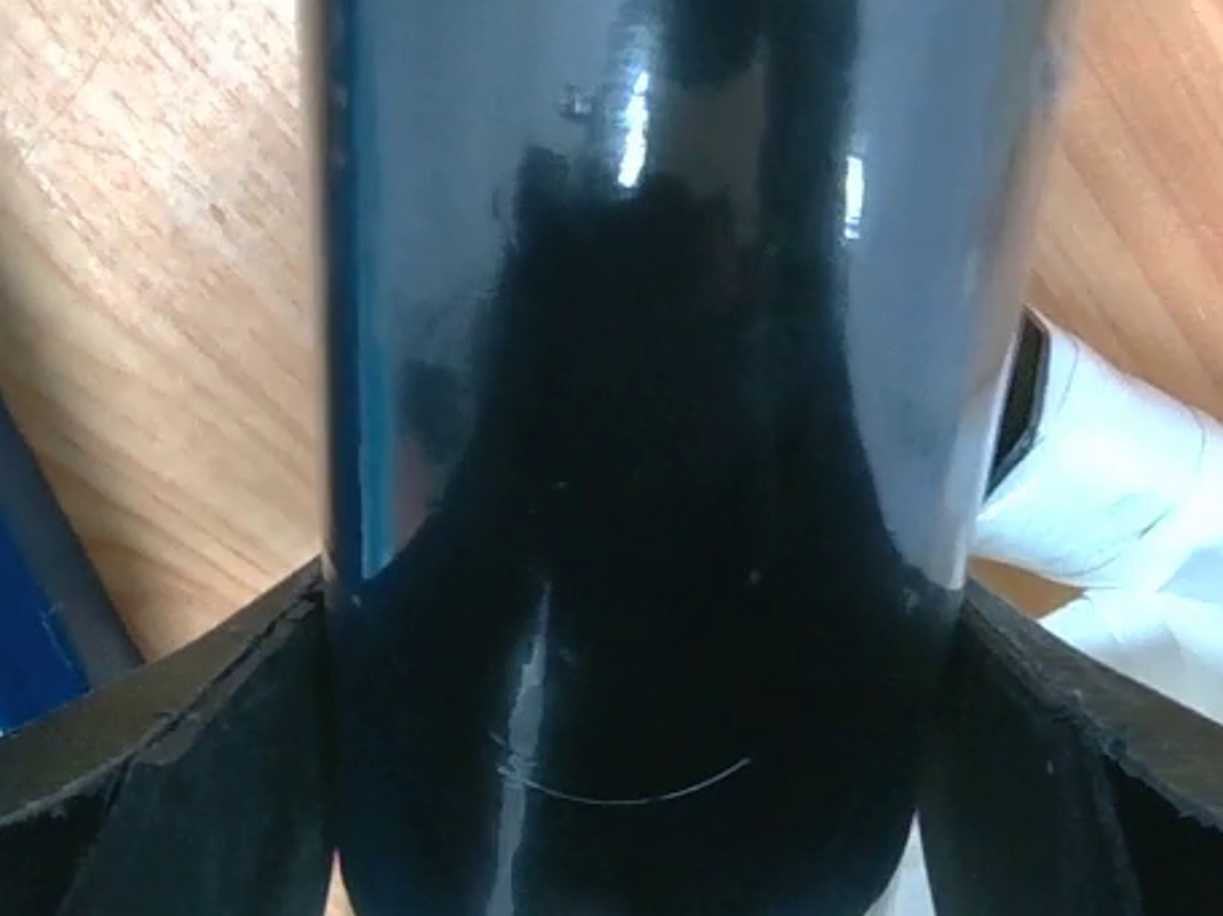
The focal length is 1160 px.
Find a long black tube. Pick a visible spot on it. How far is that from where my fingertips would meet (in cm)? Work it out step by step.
Where the fingertips would meet: pixel (633, 576), depth ≈ 14.9 cm
Long black tube: pixel (683, 25), depth ≈ 7.7 cm
Ahead = object depth − fingertip depth = 7.7 − 14.9 = -7.2 cm
Right of the fingertips ≈ 0.4 cm
Down from the fingertips ≈ -4.5 cm
Straight-line distance = √(ahead² + right² + down²) = √((-7.2)² + 0.4² + (-4.5)²) = 8.5 cm
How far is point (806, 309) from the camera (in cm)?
8.7
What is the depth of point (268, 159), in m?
0.137
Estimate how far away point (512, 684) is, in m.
0.100
